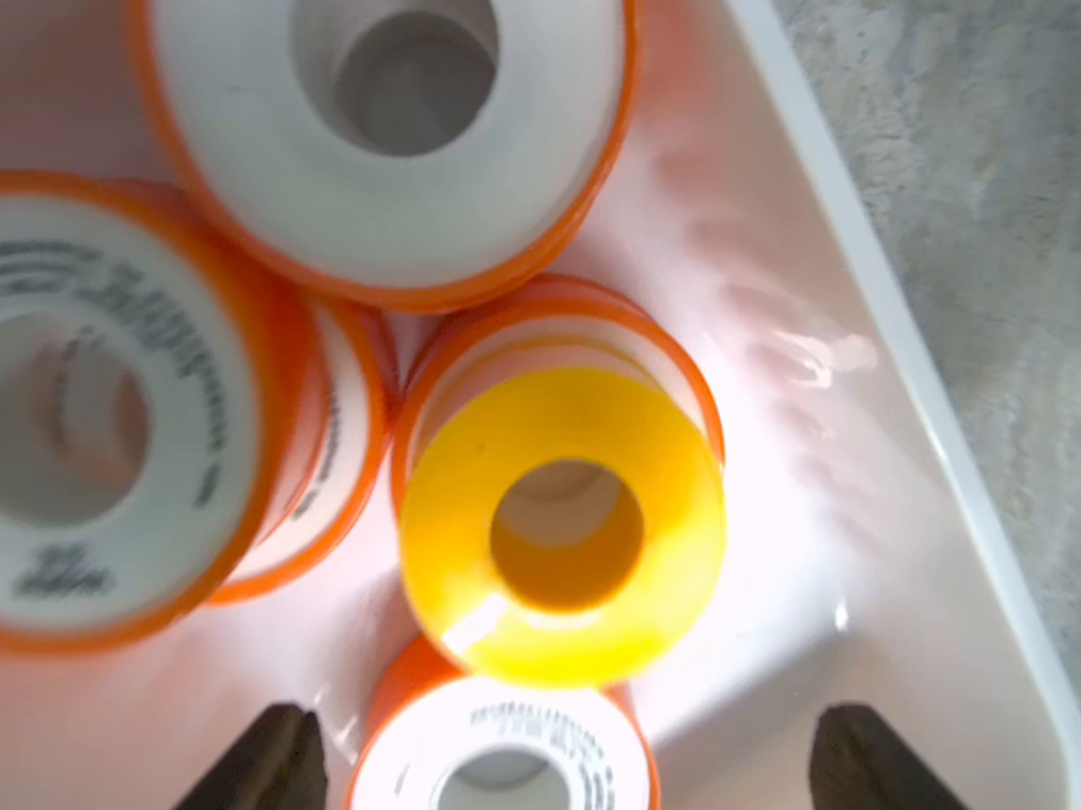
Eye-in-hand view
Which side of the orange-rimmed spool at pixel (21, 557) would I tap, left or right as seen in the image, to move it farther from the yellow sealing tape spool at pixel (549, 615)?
right
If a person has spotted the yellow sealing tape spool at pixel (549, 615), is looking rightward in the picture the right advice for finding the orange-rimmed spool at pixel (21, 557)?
no
